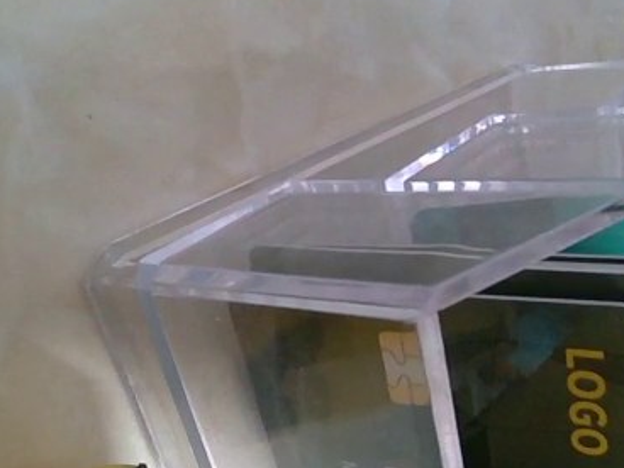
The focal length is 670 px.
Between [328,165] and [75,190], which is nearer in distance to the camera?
[75,190]

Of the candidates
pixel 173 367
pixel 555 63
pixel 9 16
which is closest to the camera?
pixel 9 16

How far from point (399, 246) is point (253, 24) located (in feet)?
0.136

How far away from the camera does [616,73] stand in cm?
15.5

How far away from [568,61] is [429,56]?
4.3 cm

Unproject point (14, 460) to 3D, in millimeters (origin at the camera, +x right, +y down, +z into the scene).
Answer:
(-40, 30, 86)

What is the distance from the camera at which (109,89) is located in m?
0.086

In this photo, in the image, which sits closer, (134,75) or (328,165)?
(134,75)

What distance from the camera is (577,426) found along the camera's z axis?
3.11 inches

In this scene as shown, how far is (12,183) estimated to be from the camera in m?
0.080

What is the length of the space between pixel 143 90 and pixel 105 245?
21 millimetres

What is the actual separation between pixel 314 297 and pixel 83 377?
0.038 metres

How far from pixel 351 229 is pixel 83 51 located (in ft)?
0.134

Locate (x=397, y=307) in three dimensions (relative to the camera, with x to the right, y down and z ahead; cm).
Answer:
(0.9, 0.8, 6.9)

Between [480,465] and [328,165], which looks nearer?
[480,465]

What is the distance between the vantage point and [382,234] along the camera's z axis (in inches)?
3.27

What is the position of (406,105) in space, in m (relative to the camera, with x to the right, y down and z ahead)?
(0.016, -0.022, 0.119)

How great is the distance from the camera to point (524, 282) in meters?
0.079

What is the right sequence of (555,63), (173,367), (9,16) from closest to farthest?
(9,16)
(173,367)
(555,63)

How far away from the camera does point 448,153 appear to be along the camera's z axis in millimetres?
111

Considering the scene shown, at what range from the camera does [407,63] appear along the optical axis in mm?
118

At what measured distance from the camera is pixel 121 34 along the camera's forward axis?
86 mm

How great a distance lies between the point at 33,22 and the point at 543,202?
0.211 feet
